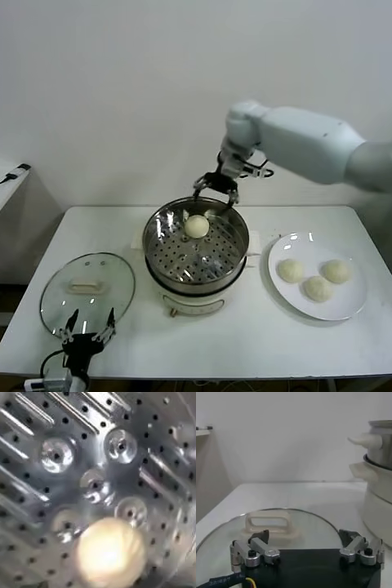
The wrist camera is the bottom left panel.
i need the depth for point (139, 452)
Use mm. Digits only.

353

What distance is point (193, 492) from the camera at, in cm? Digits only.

35.3

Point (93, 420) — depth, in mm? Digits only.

339

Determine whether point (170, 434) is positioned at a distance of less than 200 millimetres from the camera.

No.

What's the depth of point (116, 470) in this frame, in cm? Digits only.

34.8

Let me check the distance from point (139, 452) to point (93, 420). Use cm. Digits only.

6.3

